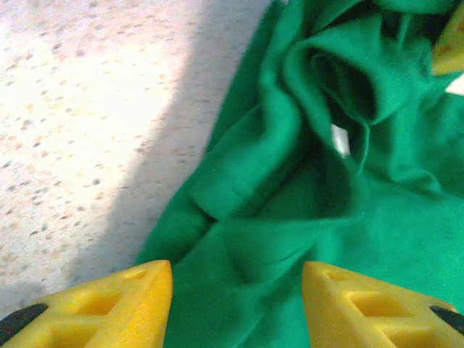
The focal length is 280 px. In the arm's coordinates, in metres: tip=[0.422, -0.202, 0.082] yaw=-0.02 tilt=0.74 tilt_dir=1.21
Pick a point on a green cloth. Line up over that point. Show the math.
Green cloth: pixel (272, 201)
Going straight down, the gripper lands at: (215, 267)
Error right in the image ≈ 0.028 m
Error up in the image ≈ 0.030 m
Image right, in the arm's axes = (cos(yaw), sin(yaw)) = (cos(-0.02), sin(-0.02)) = (1.000, -0.020)
Image up, in the arm's axes = (-sin(yaw), cos(yaw)) = (0.020, 1.000)
Move = error right · image right + error up · image up = 0.028 · (1.000, -0.020) + 0.030 · (0.020, 1.000) = (0.029, 0.029) m
Goal = tip + move = (0.422, -0.202) + (0.029, 0.029) = (0.451, -0.173) m
Length of the move = √(0.029² + 0.029²) = 0.041 m
Lined up to begin with (within 0.02 m)? 0.041 ≥ 0.02, so no
